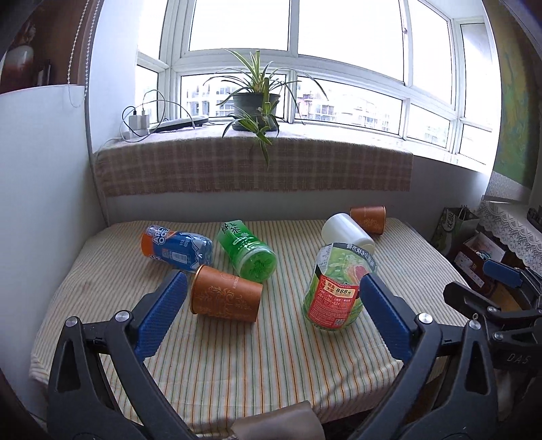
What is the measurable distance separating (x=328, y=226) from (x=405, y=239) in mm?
245

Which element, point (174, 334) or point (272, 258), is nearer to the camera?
point (174, 334)

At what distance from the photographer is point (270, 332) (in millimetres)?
245

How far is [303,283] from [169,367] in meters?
0.24

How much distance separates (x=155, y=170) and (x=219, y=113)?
850mm

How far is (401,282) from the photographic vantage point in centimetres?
32.3

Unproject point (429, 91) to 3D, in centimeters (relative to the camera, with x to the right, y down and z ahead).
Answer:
(131.6, -103.0, 113.0)

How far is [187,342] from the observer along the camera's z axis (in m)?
0.22

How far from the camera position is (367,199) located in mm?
576

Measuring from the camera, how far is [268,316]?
0.880 feet

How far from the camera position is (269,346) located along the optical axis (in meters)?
0.23

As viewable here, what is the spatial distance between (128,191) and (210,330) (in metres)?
0.43

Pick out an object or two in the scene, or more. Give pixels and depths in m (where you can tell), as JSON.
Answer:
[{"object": "green bottle", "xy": [247, 250], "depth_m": 0.303}, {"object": "white cup", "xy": [347, 233], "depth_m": 0.354}, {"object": "striped table", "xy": [271, 365], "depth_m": 0.201}, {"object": "potted plant", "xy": [256, 108]}, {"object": "orange paper cup", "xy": [225, 298], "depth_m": 0.231}, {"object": "blue bottle", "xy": [176, 248], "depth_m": 0.307}]

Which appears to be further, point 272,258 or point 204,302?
point 272,258

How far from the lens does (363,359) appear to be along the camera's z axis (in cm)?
20.0

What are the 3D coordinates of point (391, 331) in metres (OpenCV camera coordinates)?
(0.052, 0.052, 0.070)

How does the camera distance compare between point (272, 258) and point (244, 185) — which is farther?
point (244, 185)

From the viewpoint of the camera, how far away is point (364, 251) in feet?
0.82
